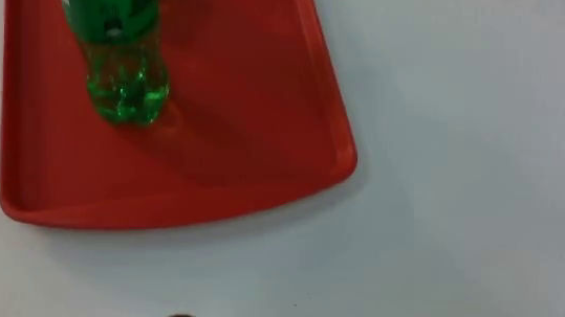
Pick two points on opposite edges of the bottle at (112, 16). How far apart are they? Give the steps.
Physical size: about 5.7 cm
Edges: (68, 23), (159, 10)
Size in the image = sqrt((159 - 68)^2 + (23 - 10)^2) = 92 px
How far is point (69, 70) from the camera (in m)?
0.515
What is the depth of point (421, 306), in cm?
42.2
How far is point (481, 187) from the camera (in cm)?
46.6
